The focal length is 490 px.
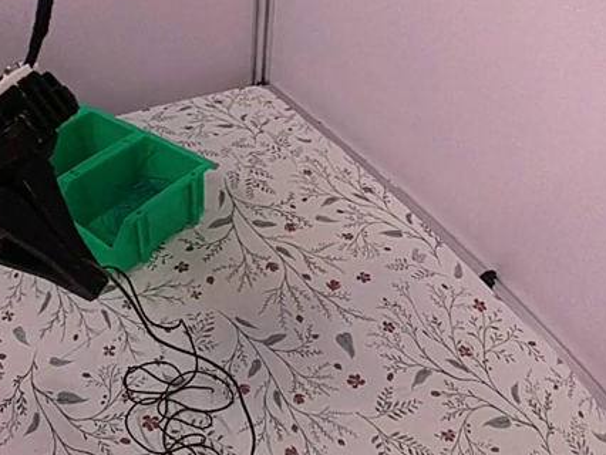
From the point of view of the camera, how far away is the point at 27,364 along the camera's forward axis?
42.1 centimetres

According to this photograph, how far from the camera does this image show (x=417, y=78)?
24.96 inches

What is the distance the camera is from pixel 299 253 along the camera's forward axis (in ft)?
1.92

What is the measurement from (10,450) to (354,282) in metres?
0.41

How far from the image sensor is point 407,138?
68.7 cm

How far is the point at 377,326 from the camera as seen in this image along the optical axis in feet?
1.69

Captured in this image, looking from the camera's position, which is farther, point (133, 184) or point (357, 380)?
point (133, 184)

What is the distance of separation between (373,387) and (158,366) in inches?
8.37

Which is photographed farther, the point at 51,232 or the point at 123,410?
the point at 123,410

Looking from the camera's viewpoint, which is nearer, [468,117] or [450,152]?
[468,117]

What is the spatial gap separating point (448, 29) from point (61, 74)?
2.078 ft

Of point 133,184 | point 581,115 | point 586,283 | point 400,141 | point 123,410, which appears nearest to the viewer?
point 123,410

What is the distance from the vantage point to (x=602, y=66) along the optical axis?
0.41 meters

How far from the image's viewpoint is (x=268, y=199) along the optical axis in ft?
2.15

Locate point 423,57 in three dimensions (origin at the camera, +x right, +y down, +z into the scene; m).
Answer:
(0.163, -0.226, 0.610)

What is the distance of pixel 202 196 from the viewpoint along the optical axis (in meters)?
0.59

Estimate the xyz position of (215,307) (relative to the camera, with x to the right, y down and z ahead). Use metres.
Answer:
(-0.094, 0.086, 0.510)

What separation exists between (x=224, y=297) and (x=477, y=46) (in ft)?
1.37

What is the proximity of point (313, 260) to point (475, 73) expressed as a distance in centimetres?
30.4

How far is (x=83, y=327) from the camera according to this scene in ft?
1.53

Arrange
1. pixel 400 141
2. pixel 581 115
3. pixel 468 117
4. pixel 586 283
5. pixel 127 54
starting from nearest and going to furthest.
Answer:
pixel 581 115
pixel 586 283
pixel 468 117
pixel 400 141
pixel 127 54

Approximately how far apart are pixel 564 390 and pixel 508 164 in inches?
10.63

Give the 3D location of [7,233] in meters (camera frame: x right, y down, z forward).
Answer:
(-0.144, 0.002, 0.206)
